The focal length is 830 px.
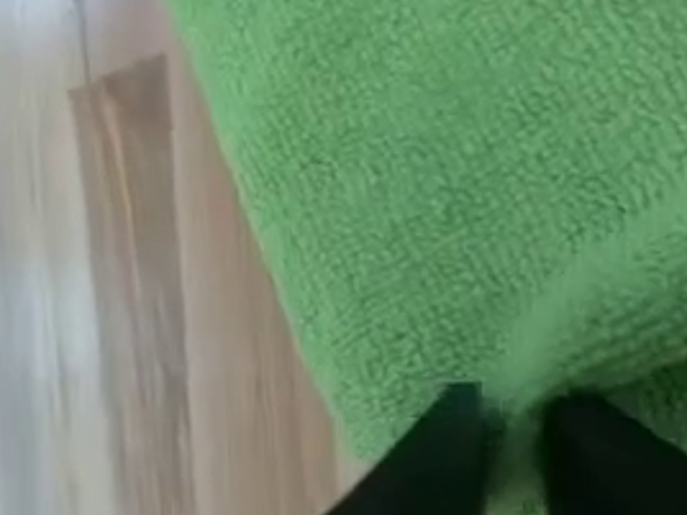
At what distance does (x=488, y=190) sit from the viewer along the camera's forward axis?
12.0 centimetres

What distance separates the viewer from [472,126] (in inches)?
4.84

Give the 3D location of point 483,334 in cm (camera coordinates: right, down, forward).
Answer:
(2.1, 1.1, 12.1)

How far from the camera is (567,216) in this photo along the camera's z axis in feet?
0.366

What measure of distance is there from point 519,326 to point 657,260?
2.6 cm

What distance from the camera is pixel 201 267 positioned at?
18.6 centimetres

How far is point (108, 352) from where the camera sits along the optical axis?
20.9 centimetres

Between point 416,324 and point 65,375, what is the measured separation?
12.7cm

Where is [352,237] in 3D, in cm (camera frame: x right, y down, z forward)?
(0.2, -0.3, 13.7)

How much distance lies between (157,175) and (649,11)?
123 millimetres

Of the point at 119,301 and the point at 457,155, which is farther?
the point at 119,301

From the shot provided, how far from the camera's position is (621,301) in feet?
0.315

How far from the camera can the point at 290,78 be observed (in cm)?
14.7

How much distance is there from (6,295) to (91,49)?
0.075 m

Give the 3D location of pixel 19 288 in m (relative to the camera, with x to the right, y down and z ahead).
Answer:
(-0.088, 0.009, 0.237)

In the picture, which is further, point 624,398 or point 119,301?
point 119,301

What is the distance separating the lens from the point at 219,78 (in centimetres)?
16.1

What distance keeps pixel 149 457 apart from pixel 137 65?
0.301 ft

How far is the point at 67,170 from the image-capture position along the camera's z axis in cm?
22.1

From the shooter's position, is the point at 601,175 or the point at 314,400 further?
the point at 314,400

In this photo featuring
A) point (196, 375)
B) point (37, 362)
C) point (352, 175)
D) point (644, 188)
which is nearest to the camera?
point (644, 188)

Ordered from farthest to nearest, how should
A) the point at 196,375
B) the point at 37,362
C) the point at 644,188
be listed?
1. the point at 37,362
2. the point at 196,375
3. the point at 644,188

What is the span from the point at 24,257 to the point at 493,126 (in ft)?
0.521
